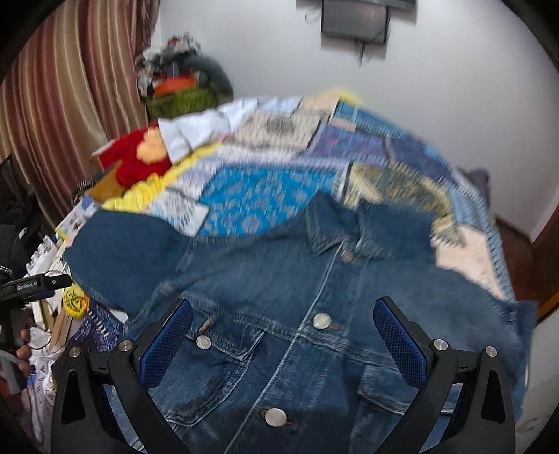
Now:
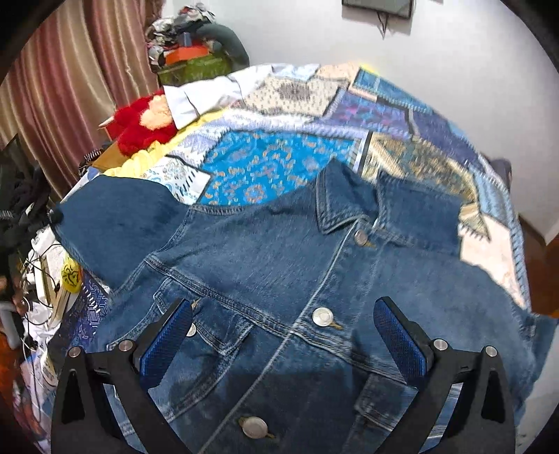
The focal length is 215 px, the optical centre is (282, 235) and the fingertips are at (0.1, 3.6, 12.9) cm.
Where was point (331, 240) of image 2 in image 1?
[322, 259]
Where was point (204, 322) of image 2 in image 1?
[219, 335]
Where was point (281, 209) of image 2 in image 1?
[277, 236]
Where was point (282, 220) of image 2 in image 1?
[279, 245]
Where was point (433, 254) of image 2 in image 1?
[411, 263]
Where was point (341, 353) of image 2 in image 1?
[340, 348]
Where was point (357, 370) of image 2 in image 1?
[355, 362]
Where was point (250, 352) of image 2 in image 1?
[263, 356]
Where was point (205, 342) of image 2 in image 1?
[222, 352]
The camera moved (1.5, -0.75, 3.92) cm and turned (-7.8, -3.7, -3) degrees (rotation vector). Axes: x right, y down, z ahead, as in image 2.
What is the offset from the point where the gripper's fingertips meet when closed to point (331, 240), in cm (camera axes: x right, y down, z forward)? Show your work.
Same point in image 1: (322, 259)
Lens distortion: small
Corrected for the turn = (322, 259) rotated by (7.8, 3.7, 3) degrees = (336, 232)
Shift in y = 232 - 240 = -8 px, too small to triangulate
Estimated depth ≈ 22.7 cm
Right of the camera = (x - centre x) × depth / focal length = (331 - 282) × 22.7 / 215 = 5.2 cm
Down from the camera = (y - centre y) × depth / focal length = (240 - 235) × 22.7 / 215 = 0.5 cm
From the fingertips = (right, down, depth) - fingertips = (5.2, 0.5, 22.7) - (0.1, 3.6, 12.9) = (5.1, -3.1, 9.8) cm
Between the fingers? no
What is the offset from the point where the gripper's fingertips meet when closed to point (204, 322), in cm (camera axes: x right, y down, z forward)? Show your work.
Same point in image 1: (219, 335)
Lens distortion: noticeable, but triangulation still works here
Corrected for the turn = (219, 335) rotated by (7.8, 3.7, 3) degrees = (233, 297)
Shift in x = 233 - 204 = 29 px
Pixels from centre = 233 - 282 = -49 px
Depth = (focal length × move right - pixels from centre × move ahead) / shift = (215 × 1.5 - (-49) × 3.92) / 29 = (322.5 - (-192.08)) / 29 = 514.58 / 29 = 17.7 cm
Right of the camera ≈ -7.1 cm
Down from the camera ≈ 8.0 cm
From the fingertips = (right, down, depth) - fingertips = (-7.1, 8.0, 17.7) - (0.1, 3.6, 12.9) = (-7.2, 4.4, 4.8) cm
Between the fingers? no
